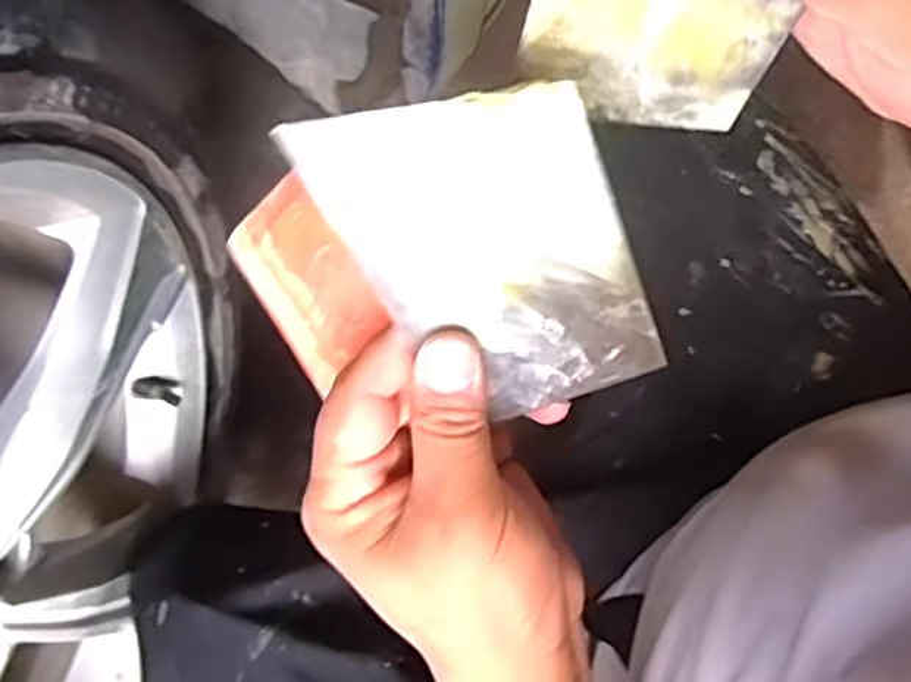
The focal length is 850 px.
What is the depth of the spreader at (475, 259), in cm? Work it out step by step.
Edges: (418, 104), (523, 416)
True span: about 9.7 cm
Span in pixels = sqrt((523 - 418)^2 + (416 - 104)^2) = 329 px
Distance = focal length * true span / span in pixels = 850 * 9.7 / 329 = 25.1 cm
